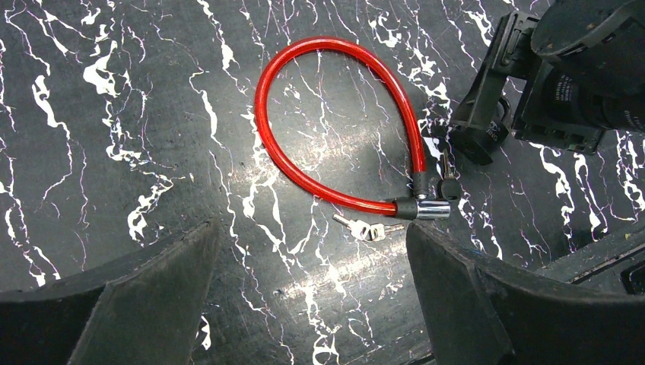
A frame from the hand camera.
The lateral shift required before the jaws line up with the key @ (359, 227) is 0.048 meters right.
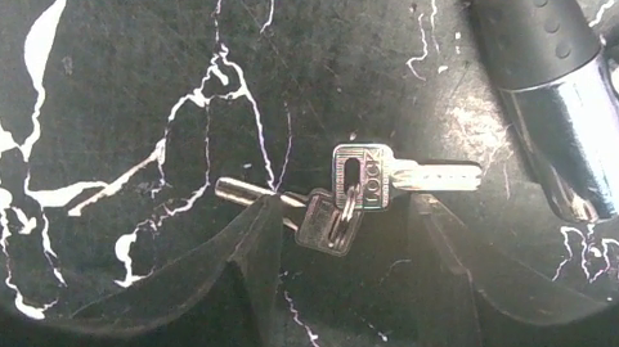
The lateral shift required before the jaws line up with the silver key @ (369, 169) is 0.006 meters right.
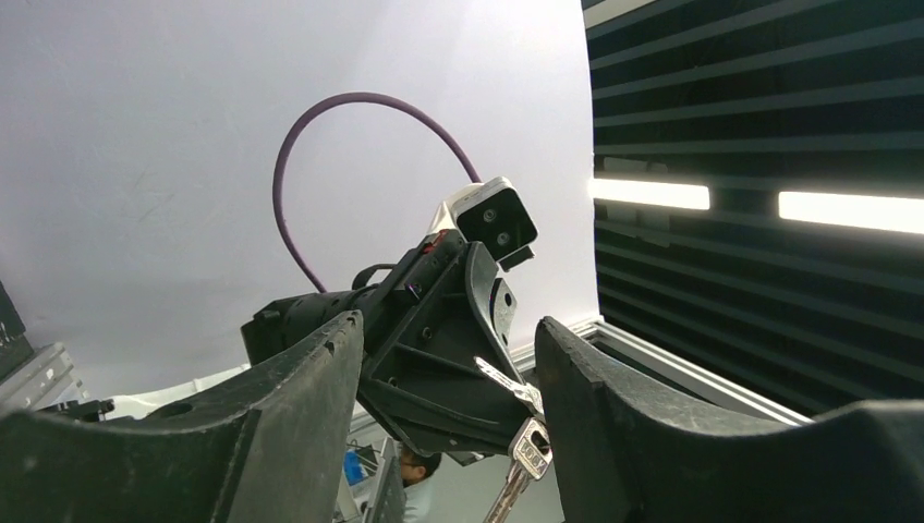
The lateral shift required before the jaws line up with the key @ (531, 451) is 0.030 meters right.
